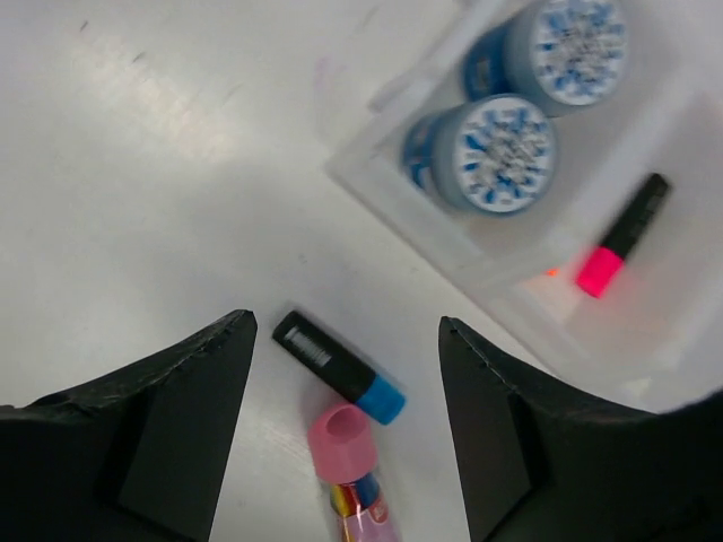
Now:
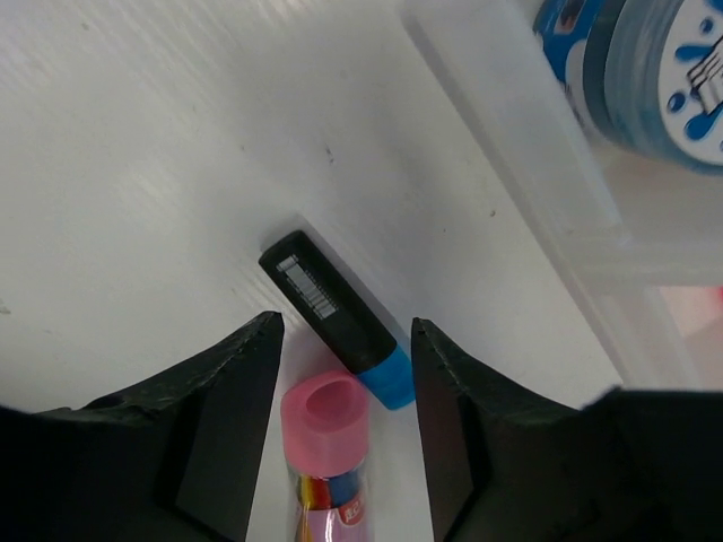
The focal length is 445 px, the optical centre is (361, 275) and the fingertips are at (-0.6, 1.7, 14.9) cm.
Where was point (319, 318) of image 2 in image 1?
[320, 366]
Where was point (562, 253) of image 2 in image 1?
[460, 281]
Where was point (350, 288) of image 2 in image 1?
[336, 342]
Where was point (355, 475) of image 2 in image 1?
[373, 479]
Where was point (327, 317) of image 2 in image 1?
[325, 364]
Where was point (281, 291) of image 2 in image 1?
[291, 354]
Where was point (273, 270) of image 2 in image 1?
[283, 340]
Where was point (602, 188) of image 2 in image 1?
[464, 237]
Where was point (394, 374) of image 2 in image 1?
[381, 397]
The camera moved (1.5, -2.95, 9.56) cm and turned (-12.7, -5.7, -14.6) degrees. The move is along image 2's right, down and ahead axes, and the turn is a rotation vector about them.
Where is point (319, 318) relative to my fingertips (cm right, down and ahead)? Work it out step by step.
Match in image 1: (320, 366)
Lens distortion: small
With the camera's turn undone = (320, 366) rotated by (12.7, 5.7, 14.6) degrees = (356, 260)
Disparity in y = 260 − 318 = -58 px
Pixels from centre = 260 − 275 = -15 px
Depth = (focal length × move down − pixels from centre × move ahead) / disparity = (445 × (-2.95) − (-15) × 9.56) / (-58) = (-1312.75 − (-143.4)) / (-58) = -1169.35 / (-58) = 20.2 cm
Right of the camera = (x − centre x) × depth / focal length = (319 − 361) × 20.2 / 445 = -1.9 cm
Down from the camera = (y − centre y) × depth / focal length = (318 − 275) × 20.2 / 445 = 2.0 cm
From the fingertips = (right, down, depth) − fingertips = (-1.9, 2.0, 20.2) − (-0.6, 1.7, 14.9) = (-1.3, 0.3, 5.3) cm
Between the fingers? no
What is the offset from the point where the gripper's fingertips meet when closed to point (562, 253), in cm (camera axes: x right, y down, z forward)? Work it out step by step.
Match in image 1: (460, 281)
Lens distortion: small
With the camera's turn undone = (460, 281) rotated by (12.7, 5.7, 14.6) degrees = (517, 213)
Disparity in x = 517 − 562 = -45 px
Pixels from centre = 517 − 361 = 156 px
Depth = (focal length × move right − pixels from centre × move ahead) / disparity = (445 × 1.5 − 156 × 9.56) / (-45) = (667.5 − 1491.36) / (-45) = -823.86 / (-45) = 18.3 cm
Right of the camera = (x − centre x) × depth / focal length = (562 − 361) × 18.3 / 445 = 8.3 cm
Down from the camera = (y − centre y) × depth / focal length = (253 − 275) × 18.3 / 445 = -0.9 cm
From the fingertips = (right, down, depth) − fingertips = (8.3, -0.9, 18.3) − (-0.6, 1.7, 14.9) = (8.9, -2.6, 3.4) cm
Between the fingers? no
